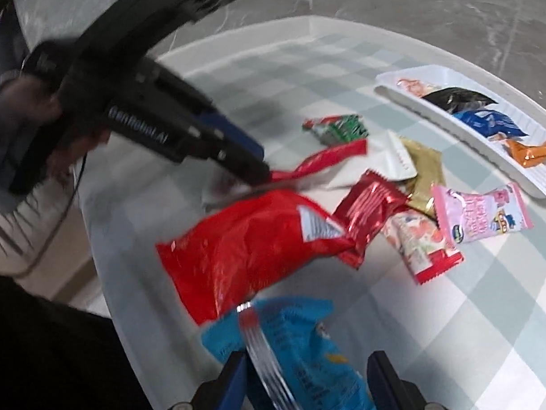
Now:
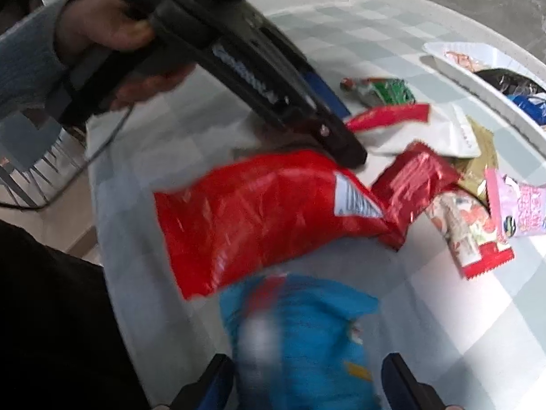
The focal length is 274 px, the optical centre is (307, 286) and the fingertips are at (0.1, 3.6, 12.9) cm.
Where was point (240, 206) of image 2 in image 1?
[228, 247]
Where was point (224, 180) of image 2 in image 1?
[212, 228]
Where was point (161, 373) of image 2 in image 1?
[167, 385]
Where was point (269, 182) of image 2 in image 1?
[247, 223]
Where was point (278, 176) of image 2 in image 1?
[253, 218]
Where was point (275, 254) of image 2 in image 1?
[261, 281]
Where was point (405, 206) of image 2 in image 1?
[361, 230]
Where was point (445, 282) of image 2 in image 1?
[402, 289]
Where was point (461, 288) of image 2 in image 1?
[417, 292]
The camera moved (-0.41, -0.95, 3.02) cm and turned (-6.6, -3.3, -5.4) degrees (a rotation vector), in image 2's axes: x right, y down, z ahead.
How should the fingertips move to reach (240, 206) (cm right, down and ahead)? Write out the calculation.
In image 1: (228, 247)
Lens distortion: small
Corrected for the turn = (228, 247) rotated by (6.6, 3.3, 5.4) degrees = (249, 208)
Parallax in x = 249 − 240 = 9 px, too small to triangulate
Depth by eye ≈ 11.1 cm
Right of the camera ≈ -2.8 cm
Down from the camera ≈ -3.4 cm
From the fingertips = (right, down, depth) − fingertips = (-2.8, -3.4, 11.1) − (0.1, 3.6, 12.9) = (-2.9, -7.0, -1.8) cm
Between the fingers? no
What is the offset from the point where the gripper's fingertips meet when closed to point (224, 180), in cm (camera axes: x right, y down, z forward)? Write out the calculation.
In image 1: (212, 228)
Lens distortion: significant, but it mostly cancels in the depth
Corrected for the turn = (212, 228) rotated by (6.6, 3.3, 5.4) degrees = (234, 187)
Parallax in x = 234 − 224 = 10 px
Pixels from centre = 234 − 307 = -73 px
Depth = (focal length × move right − pixels from centre × move ahead) ÷ parallax = (274 × (-0.41) − (-73) × 3.02) ÷ 10 = (-112.34 − (-220.46)) ÷ 10 = 108.12 ÷ 10 = 10.8 cm
Right of the camera ≈ -3.6 cm
Down from the camera ≈ -4.5 cm
From the fingertips = (right, down, depth) − fingertips = (-3.6, -4.5, 10.8) − (0.1, 3.6, 12.9) = (-3.7, -8.1, -2.1) cm
Between the fingers? no
